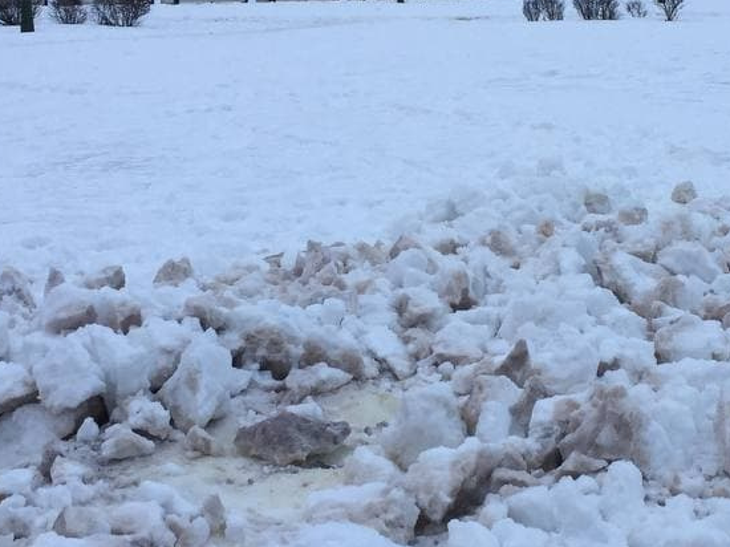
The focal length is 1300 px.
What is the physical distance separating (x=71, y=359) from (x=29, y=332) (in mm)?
549

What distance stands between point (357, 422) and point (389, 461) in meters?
0.52

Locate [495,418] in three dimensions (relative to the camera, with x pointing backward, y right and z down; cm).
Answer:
(-408, 41, 45)

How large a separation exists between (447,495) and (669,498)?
61cm

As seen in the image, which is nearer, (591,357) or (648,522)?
(648,522)

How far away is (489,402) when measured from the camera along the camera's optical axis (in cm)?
413

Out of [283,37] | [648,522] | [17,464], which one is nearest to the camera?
[648,522]

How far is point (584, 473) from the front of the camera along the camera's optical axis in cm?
373

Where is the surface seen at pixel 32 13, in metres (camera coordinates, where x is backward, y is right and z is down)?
(-27.51, -6.79, -5.37)

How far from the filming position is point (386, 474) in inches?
151

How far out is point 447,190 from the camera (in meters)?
7.72

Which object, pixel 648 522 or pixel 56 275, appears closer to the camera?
pixel 648 522

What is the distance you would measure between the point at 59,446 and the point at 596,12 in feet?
79.2

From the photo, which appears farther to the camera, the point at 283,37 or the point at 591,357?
the point at 283,37

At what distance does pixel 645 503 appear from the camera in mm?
3575

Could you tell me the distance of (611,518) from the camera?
11.4 feet

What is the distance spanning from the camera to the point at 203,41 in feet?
75.6

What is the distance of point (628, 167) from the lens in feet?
27.4

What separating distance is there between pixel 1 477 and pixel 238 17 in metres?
31.1

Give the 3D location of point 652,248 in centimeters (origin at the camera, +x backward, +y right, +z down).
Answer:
(-569, 128, -10)

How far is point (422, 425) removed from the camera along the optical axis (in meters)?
4.05

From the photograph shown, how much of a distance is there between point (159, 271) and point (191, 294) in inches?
17.2

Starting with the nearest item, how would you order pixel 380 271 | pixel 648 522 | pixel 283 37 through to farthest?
pixel 648 522, pixel 380 271, pixel 283 37
